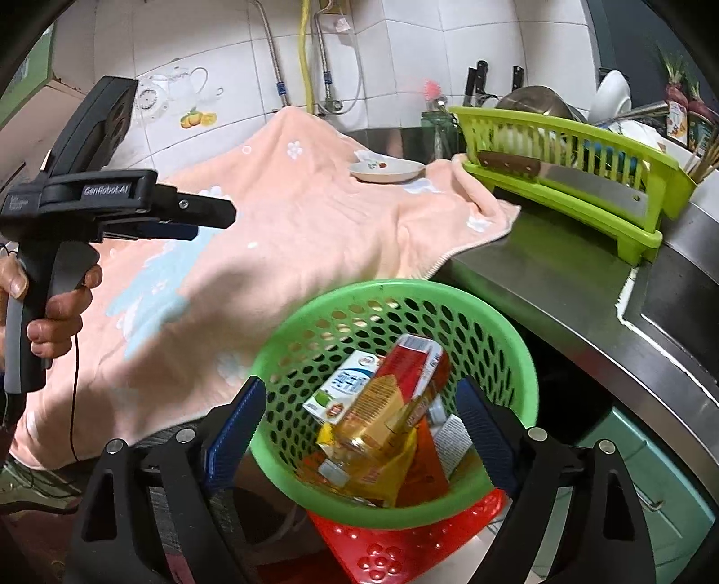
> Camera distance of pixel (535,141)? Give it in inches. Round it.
Roughly 12 inches.
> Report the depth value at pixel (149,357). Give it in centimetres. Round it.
Roughly 24 centimetres.
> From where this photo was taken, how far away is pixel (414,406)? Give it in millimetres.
Roughly 257 millimetres.
